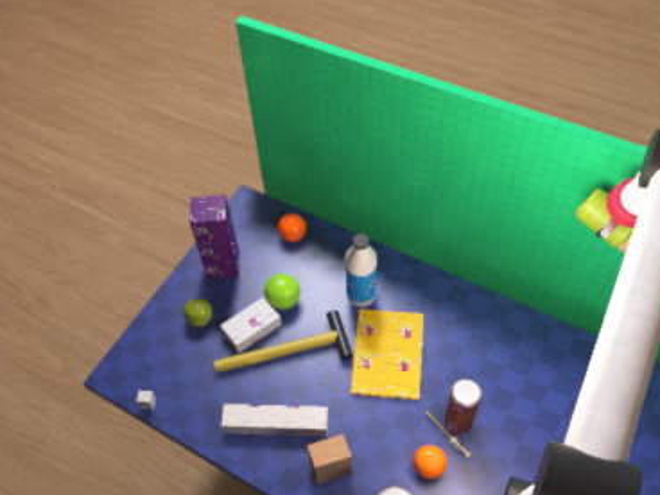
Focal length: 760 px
Roughly how far is the hammer at column 295, row 347 from the book at column 388, row 354 in the actual scene (m)?
0.19 meters

how far is pixel column 234, row 415 from the box at column 216, row 237 in real life
Answer in m.
0.37 meters

Find the depth of pixel column 280, row 416. Answer in m.
1.45 meters

I need to know if the book at column 388, row 354 is closer than 3 meters to the camera. Write 1 for yes and 0 for no.
1

Please report the distance between the lens and the hammer at column 295, row 347. Answer in m.
1.55 meters

